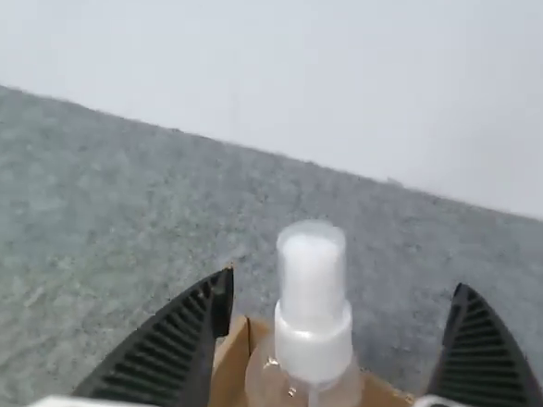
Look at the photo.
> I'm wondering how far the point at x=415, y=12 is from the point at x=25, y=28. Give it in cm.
Close to 31.7 cm.
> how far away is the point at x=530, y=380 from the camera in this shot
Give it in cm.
I'd say 8.0 cm.
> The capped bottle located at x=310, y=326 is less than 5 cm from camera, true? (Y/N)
N
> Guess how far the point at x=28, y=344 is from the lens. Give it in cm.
The camera is 23.8 cm from the point at x=28, y=344.
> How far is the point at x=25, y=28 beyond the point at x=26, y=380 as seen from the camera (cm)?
The gap is 13.3 cm.
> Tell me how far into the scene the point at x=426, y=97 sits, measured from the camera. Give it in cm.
About 29.3 cm.
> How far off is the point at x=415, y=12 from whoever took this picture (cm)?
Roughly 25.7 cm.
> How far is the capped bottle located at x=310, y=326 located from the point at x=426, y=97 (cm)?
They're about 23.1 cm apart.
